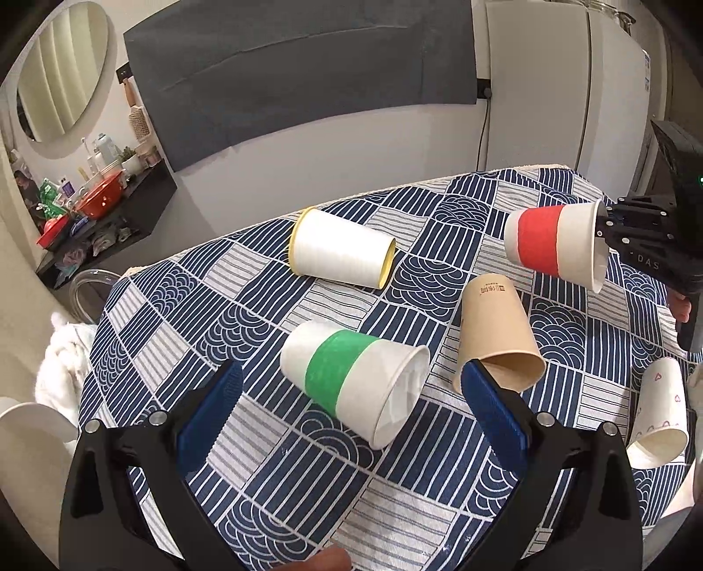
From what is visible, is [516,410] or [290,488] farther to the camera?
[290,488]

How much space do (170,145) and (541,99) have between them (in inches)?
48.80

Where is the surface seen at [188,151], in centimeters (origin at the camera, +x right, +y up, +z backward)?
(-55.1, 45.9, -71.6)

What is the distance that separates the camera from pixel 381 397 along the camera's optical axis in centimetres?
13.7

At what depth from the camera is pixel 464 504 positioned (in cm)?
13.3

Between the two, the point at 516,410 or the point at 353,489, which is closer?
the point at 516,410

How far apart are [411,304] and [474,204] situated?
0.203m

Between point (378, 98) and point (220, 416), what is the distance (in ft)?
3.139

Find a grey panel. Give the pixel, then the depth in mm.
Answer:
(298, 74), 631 mm

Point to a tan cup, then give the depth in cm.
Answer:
(497, 326), 16.1 cm

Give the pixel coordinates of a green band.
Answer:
[331,370]

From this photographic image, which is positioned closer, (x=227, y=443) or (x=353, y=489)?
(x=353, y=489)

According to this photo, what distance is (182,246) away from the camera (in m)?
0.977

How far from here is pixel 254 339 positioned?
254mm

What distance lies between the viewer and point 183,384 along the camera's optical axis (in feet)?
0.744

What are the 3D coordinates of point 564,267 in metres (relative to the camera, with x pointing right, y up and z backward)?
(0.166, 0.015, -0.160)

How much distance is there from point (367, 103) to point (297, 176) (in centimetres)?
36.1

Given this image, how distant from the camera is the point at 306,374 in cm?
17.0

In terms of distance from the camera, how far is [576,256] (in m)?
0.147

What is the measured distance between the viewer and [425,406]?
0.626 feet
